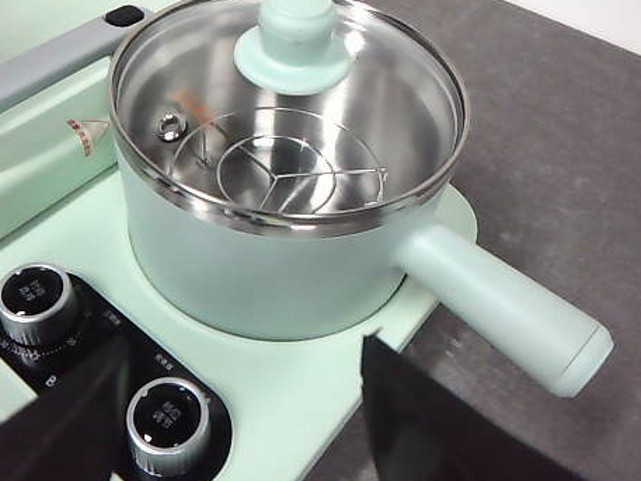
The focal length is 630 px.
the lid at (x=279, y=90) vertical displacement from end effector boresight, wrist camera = 0.024 m up
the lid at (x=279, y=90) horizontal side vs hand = right
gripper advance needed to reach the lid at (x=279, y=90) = 0.149 m
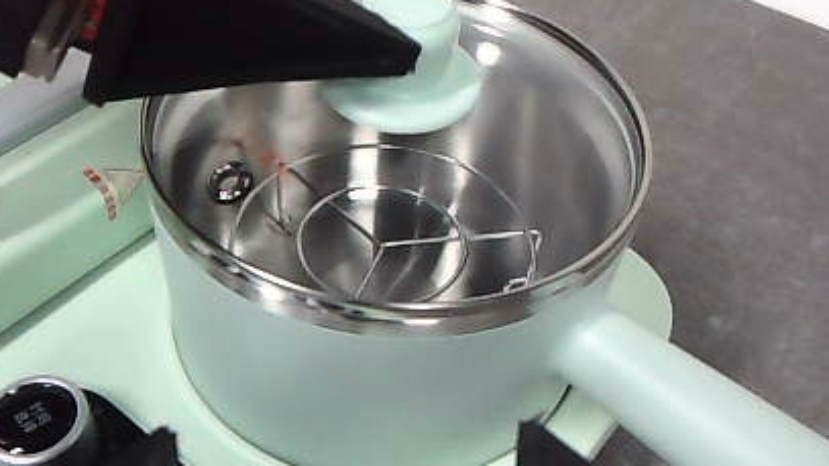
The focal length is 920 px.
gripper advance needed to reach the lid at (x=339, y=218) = 0.210 m
